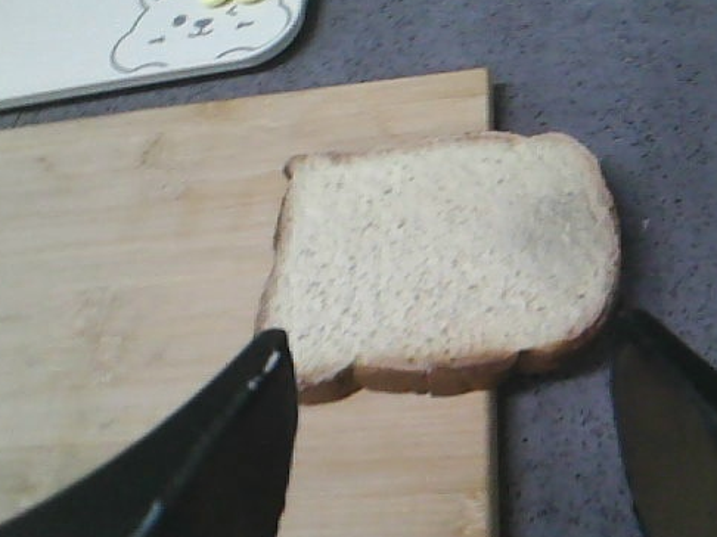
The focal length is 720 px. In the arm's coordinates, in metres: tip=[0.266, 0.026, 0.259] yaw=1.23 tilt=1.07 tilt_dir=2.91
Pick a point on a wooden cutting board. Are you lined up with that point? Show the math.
Wooden cutting board: pixel (127, 223)
Going straight down, the gripper lands: below the picture
Error right in the picture ~ -0.185 m
Error up in the picture ~ 0.155 m
Picture right, in the arm's axes = (cos(yaw), sin(yaw)) = (cos(1.23), sin(1.23)) = (0.334, 0.942)
Picture up, in the arm's axes = (-sin(yaw), cos(yaw)) = (-0.942, 0.334)
Move = error right * picture right + error up * picture up = -0.185 * (0.334, 0.942) + 0.155 * (-0.942, 0.334) = (-0.208, -0.122) m
Target = tip + move = (0.266, 0.026) + (-0.208, -0.122) = (0.058, -0.096) m
Length of the move = sqrt((-0.208)**2 + (-0.122)**2) = 0.241 m
Lined up (within 0.02 m)? 0.241 >= 0.02, so no
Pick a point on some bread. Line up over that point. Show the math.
Bread: pixel (441, 266)
Going straight down, the gripper lands: below the picture
Error right in the picture ~ -0.031 m
Error up in the picture ~ 0.100 m
Picture right, in the arm's axes = (cos(yaw), sin(yaw)) = (cos(1.23), sin(1.23)) = (0.334, 0.942)
Picture up, in the arm's axes = (-sin(yaw), cos(yaw)) = (-0.942, 0.334)
Move = error right * picture right + error up * picture up = -0.031 * (0.334, 0.942) + 0.100 * (-0.942, 0.334) = (-0.105, 0.004) m
Target = tip + move = (0.266, 0.026) + (-0.105, 0.004) = (0.161, 0.030) m
Length of the move = sqrt((-0.105)**2 + 0.004**2) = 0.105 m
Lined up already (within 0.02 m)? 0.105 >= 0.02, so no
